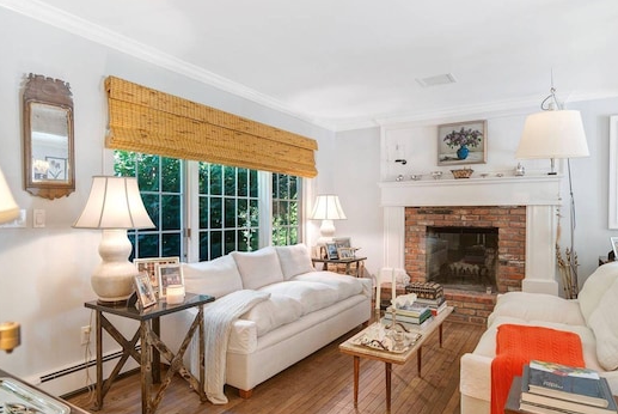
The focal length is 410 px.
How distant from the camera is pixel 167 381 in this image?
2.35 metres

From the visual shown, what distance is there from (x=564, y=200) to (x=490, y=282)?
1231mm

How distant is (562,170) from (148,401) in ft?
15.1

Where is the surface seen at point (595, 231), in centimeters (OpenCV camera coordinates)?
(303, 26, 457)

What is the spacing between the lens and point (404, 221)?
5.41m

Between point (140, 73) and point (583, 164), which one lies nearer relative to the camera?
point (140, 73)

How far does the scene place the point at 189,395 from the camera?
2.63m

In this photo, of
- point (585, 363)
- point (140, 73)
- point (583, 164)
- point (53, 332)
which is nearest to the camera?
point (585, 363)

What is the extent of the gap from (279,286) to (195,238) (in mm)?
881

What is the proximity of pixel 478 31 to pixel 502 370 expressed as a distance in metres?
2.26

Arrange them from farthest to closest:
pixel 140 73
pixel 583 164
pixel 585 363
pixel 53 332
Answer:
pixel 583 164
pixel 140 73
pixel 53 332
pixel 585 363

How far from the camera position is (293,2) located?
2.53 meters

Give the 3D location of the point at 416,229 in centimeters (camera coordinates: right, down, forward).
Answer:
(136, 28, 535)

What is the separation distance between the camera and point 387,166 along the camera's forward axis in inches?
220

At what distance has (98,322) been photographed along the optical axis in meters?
2.41

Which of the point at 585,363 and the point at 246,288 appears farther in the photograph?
the point at 246,288

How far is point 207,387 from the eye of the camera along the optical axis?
257 centimetres

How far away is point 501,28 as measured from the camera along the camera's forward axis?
296cm

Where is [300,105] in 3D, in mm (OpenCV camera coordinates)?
(-106, -1192, 4882)

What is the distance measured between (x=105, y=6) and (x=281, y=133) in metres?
2.43

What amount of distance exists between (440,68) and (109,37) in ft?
8.94

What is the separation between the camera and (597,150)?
4581 mm

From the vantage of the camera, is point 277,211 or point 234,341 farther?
point 277,211
